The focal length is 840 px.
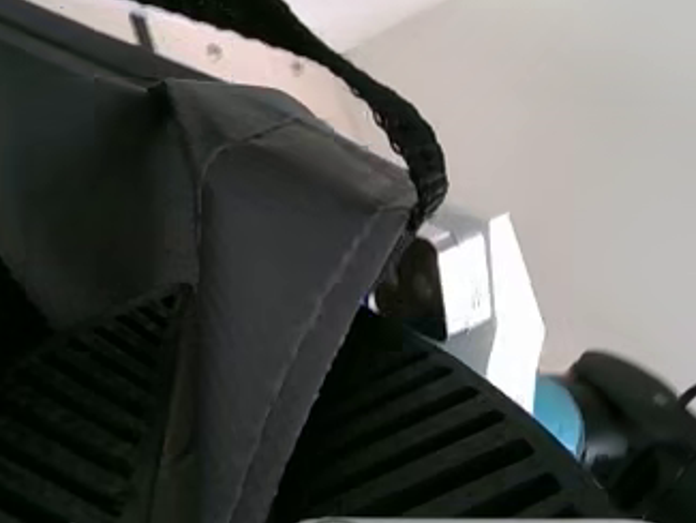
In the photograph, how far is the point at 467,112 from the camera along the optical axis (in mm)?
836

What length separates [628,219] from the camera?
0.778 m

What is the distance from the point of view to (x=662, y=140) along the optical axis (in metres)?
0.753

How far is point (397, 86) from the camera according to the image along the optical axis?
34.07 inches

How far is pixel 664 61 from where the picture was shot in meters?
0.742
